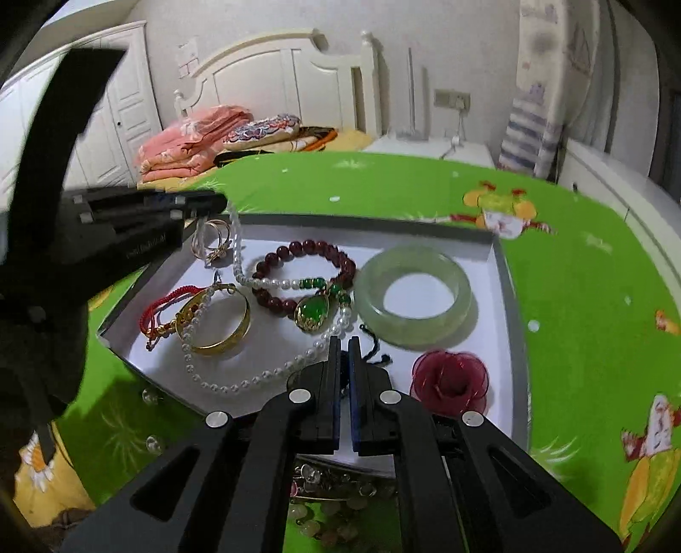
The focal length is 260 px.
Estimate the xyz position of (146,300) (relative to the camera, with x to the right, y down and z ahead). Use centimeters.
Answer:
(-18.1, 1.7, 19.3)

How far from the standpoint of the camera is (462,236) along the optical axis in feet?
0.61

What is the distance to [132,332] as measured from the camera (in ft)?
0.57

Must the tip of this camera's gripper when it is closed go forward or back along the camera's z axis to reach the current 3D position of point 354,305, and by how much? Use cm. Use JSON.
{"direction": "forward", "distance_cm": 4.7}

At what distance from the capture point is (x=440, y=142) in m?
0.99

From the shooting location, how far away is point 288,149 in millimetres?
956

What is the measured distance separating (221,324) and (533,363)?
21.8 cm

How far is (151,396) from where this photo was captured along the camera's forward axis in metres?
0.14

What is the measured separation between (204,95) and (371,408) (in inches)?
80.51

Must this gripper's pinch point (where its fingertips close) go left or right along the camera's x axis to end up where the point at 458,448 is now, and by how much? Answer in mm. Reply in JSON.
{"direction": "right", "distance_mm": 32}

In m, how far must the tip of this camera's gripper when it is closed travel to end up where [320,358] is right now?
0.03

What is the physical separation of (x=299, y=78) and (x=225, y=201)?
1360mm

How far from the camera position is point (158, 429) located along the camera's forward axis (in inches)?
4.72

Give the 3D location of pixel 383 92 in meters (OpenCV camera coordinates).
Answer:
(0.202, -0.920, 1.028)

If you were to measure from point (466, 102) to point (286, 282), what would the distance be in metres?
1.26

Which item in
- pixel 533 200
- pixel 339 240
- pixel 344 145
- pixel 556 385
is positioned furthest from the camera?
pixel 344 145

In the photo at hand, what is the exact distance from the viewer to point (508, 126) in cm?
71.3

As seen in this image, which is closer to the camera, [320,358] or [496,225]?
[320,358]

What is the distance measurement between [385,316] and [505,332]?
0.249 ft

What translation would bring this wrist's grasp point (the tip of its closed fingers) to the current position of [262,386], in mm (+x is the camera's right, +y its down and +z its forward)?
(-48, 25, 12)

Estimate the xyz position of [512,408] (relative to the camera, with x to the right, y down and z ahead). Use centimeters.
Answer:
(8.5, 6.3, 9.9)

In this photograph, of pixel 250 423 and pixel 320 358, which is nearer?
pixel 250 423

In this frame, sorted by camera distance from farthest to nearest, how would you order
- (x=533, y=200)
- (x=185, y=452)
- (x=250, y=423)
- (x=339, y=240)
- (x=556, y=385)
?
(x=533, y=200) → (x=339, y=240) → (x=556, y=385) → (x=250, y=423) → (x=185, y=452)

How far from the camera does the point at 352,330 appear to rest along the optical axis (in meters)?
0.16

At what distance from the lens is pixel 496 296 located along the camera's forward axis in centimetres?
16.1

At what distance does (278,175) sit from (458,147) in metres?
0.89
